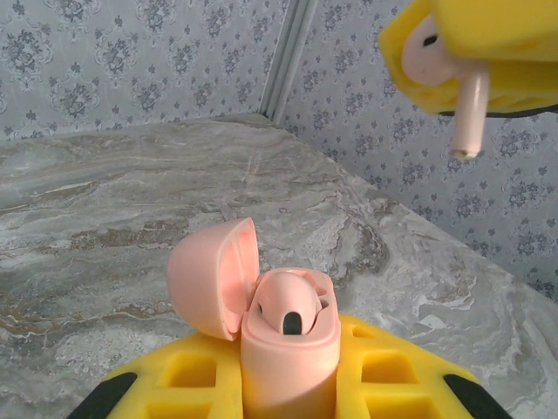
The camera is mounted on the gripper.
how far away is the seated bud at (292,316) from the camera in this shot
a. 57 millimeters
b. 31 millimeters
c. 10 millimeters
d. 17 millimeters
a. 57 millimeters
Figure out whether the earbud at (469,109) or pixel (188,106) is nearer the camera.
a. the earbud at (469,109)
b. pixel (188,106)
a. the earbud at (469,109)
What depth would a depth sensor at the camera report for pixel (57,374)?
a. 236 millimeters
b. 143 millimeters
a. 236 millimeters
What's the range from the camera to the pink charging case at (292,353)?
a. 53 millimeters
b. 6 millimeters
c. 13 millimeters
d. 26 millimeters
a. 53 millimeters
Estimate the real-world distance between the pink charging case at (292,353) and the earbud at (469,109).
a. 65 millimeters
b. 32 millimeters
a. 65 millimeters
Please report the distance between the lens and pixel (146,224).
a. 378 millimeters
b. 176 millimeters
a. 378 millimeters
